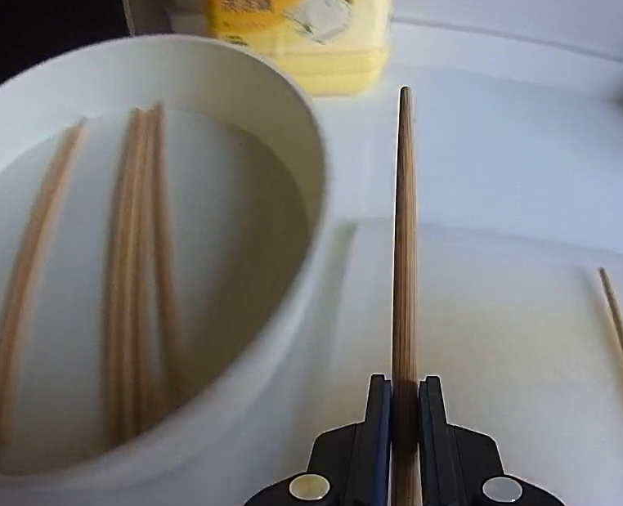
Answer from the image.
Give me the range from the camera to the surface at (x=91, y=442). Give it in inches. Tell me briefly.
8.2 inches from the camera.
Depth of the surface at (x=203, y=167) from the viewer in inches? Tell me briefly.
Looks like 12.2 inches.
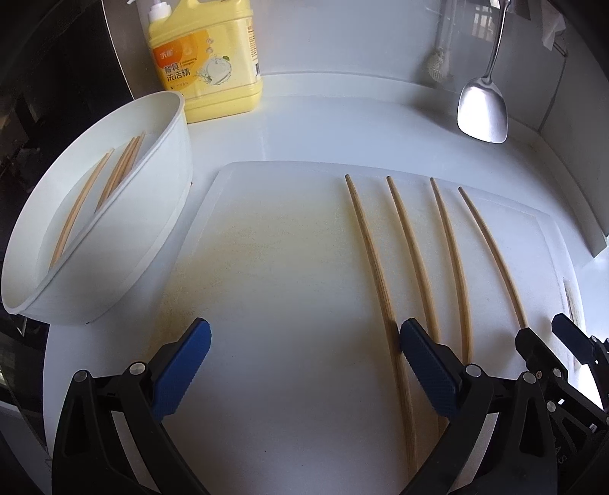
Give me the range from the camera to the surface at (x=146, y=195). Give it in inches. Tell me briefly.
4.8 inches from the camera.
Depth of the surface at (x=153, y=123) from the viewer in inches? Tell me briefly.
Looks like 8.8 inches.
